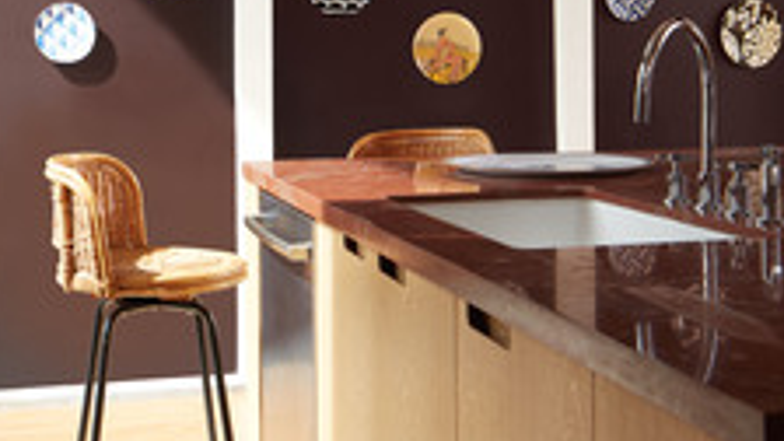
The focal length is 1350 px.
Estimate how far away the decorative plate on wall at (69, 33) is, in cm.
493.8
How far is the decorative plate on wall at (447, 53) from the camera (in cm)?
533.2
